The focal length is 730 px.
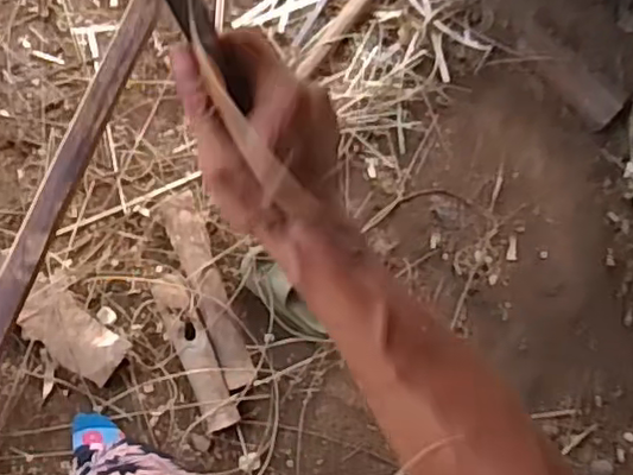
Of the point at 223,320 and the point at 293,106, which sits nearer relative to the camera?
the point at 293,106

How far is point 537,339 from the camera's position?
64.78 inches

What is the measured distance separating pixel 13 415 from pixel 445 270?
0.926 m

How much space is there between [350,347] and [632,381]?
1.461 m

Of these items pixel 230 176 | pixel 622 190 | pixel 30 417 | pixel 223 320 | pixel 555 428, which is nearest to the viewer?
pixel 230 176

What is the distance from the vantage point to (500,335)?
5.349ft

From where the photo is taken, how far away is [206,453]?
1.345 metres

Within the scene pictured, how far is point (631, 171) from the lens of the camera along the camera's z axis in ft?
5.823

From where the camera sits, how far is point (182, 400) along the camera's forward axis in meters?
1.351

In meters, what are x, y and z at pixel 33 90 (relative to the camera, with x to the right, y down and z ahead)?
(-0.548, -0.285, 1.370)

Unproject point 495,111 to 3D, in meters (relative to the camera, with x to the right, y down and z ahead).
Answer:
(0.362, -0.259, 1.703)

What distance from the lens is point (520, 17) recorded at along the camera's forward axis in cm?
176.6

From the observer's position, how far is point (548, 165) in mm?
1727

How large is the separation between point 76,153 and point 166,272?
3.495ft

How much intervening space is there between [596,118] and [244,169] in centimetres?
152.8

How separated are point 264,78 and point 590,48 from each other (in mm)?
1541

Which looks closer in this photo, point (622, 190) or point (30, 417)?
point (30, 417)

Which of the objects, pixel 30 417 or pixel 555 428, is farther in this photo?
pixel 555 428

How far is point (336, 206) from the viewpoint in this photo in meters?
0.403

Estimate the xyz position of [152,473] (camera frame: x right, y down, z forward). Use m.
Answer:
(-0.168, 0.243, 0.711)

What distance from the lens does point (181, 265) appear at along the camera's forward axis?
1387mm

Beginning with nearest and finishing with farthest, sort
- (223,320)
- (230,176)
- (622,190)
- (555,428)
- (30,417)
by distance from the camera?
(230,176)
(30,417)
(223,320)
(555,428)
(622,190)

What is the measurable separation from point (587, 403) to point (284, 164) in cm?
145.9
